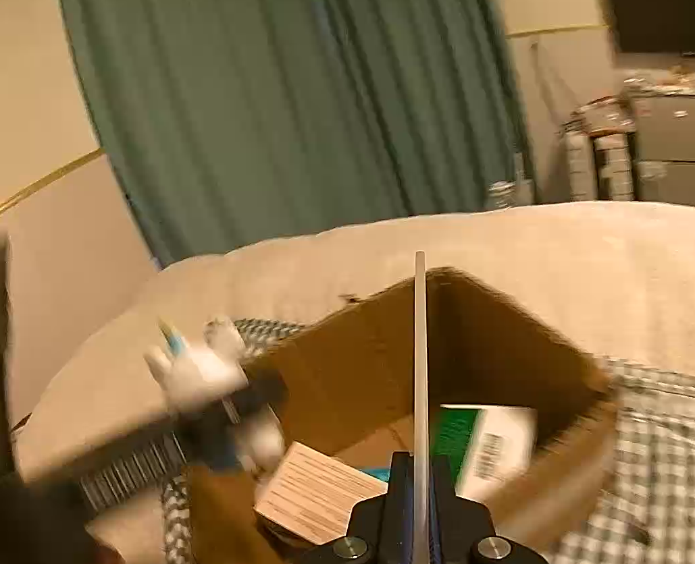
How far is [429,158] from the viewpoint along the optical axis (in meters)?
2.39

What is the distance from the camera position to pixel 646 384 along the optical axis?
1.035 ft

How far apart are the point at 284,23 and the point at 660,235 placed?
6.710ft

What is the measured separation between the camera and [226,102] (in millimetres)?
1521

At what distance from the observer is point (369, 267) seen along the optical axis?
0.63 metres

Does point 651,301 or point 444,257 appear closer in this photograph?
point 651,301

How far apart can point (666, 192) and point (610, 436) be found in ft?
5.83

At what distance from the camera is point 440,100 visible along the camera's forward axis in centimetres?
218.5

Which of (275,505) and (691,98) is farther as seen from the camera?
(691,98)

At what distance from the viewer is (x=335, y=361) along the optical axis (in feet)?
1.27

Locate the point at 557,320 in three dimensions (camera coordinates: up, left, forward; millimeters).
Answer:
(-38, -236, 427)

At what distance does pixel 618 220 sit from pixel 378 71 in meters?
2.09

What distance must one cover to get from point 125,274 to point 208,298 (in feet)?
1.55

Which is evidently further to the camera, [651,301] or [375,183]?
[375,183]

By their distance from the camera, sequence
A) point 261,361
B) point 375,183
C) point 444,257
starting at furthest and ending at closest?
point 375,183
point 444,257
point 261,361

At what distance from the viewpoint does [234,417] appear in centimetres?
16.3

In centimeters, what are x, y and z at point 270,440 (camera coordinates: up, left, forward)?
(-6.8, 3.6, 17.2)

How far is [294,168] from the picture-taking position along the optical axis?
6.194 ft

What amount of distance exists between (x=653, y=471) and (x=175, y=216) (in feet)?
4.62

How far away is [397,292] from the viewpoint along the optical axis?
15.08 inches

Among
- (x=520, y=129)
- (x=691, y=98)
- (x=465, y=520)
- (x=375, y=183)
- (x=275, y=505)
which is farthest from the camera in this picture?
(x=375, y=183)

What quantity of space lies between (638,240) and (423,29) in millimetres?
2068

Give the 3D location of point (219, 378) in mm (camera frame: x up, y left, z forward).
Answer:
(-38, 55, 166)
